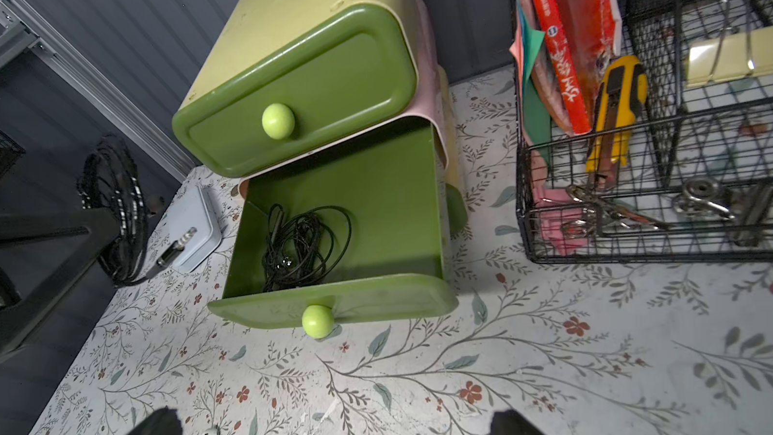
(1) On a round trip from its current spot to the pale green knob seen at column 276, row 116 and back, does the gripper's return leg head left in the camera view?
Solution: No.
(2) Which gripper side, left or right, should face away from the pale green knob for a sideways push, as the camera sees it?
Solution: Right.
